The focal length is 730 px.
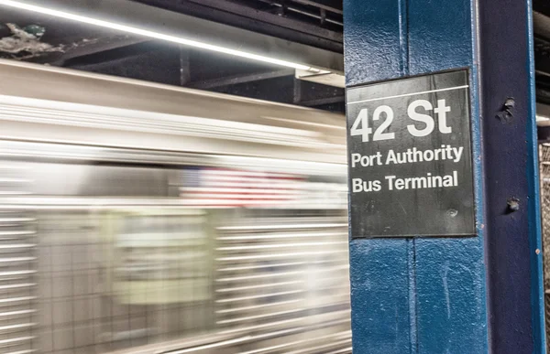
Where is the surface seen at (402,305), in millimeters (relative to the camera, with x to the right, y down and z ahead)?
(440, 444, 2527)

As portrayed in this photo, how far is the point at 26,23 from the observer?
624 centimetres

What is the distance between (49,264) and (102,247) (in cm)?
32

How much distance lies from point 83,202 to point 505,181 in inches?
84.7

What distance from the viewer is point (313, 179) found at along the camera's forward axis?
16.8 ft

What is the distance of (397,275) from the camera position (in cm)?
255

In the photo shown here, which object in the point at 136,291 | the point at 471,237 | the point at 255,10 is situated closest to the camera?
the point at 471,237

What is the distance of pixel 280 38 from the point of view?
4930 mm

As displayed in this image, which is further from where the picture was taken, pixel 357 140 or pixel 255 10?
pixel 255 10

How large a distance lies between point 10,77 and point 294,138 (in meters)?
2.04

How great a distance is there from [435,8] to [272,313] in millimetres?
2694

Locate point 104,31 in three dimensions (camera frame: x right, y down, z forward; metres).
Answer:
(-1.51, -1.29, 6.51)

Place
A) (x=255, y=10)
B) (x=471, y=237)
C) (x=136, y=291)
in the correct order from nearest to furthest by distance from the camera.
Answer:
(x=471, y=237)
(x=136, y=291)
(x=255, y=10)

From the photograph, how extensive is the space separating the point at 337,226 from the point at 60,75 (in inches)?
93.4

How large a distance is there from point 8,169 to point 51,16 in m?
2.85

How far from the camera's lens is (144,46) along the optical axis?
7055 millimetres

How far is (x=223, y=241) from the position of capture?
14.4 feet

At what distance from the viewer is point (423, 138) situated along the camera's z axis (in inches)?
97.0

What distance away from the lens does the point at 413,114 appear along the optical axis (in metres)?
2.49

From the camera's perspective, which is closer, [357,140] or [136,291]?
[357,140]

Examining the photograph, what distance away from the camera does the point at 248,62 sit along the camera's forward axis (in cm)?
828

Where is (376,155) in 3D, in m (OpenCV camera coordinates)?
(0.35, -0.08, 2.56)

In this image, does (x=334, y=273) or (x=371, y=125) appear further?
(x=334, y=273)
